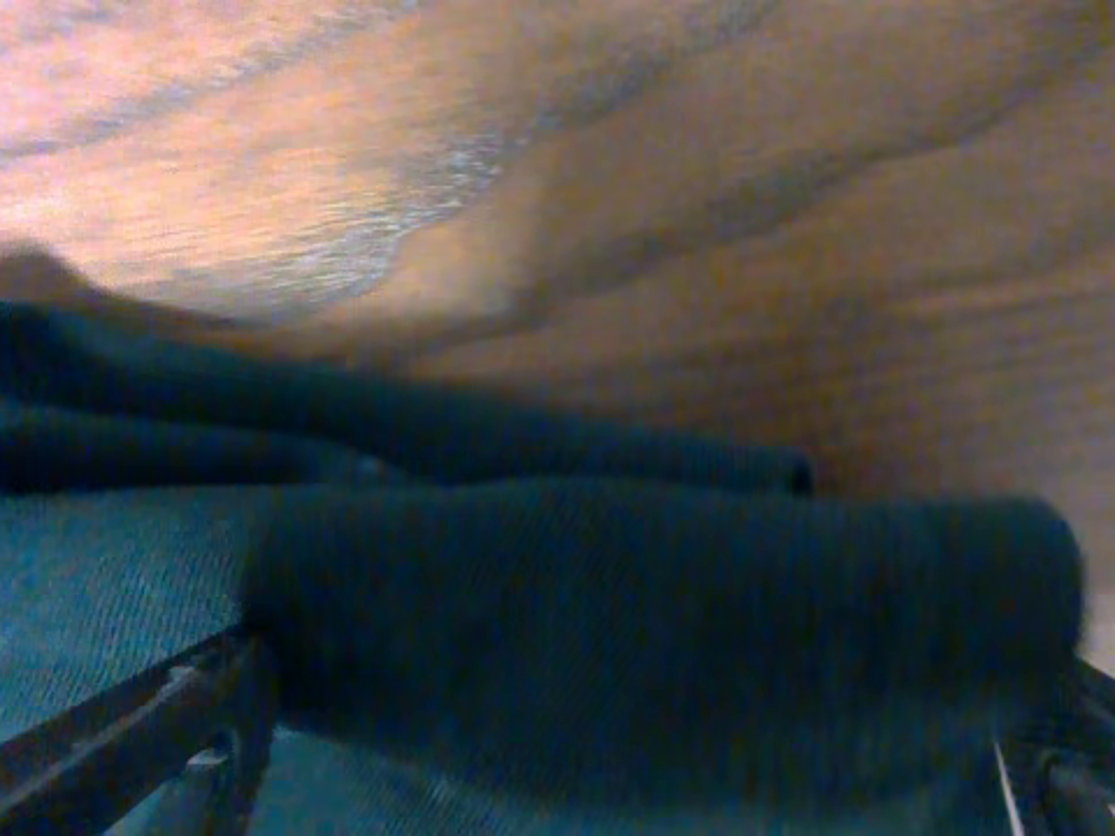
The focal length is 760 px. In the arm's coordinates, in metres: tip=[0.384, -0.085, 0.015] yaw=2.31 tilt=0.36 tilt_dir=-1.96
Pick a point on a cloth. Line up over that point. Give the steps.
Cloth: at (609, 639)
Going straight down, the gripper lands at: (635, 691)
Error right in the image ≈ -0.002 m
Error up in the image ≈ 0.008 m
Image right, in the arm's axes = (cos(yaw), sin(yaw)) = (cos(2.31), sin(2.31)) = (-0.674, 0.739)
Image up, in the arm's axes = (-sin(yaw), cos(yaw)) = (-0.739, -0.674)
Move = error right · image right + error up · image up = -0.002 · (-0.674, 0.739) + 0.008 · (-0.739, -0.674) = (-0.005, -0.007) m
Goal = tip + move = (0.384, -0.085) + (-0.005, -0.007) = (0.379, -0.092) m
Length of the move = √((-0.005)² + (-0.007)²) = 0.009 m
Lined up before the move (within 0.02 m)? 0.009 < 0.02, so yes
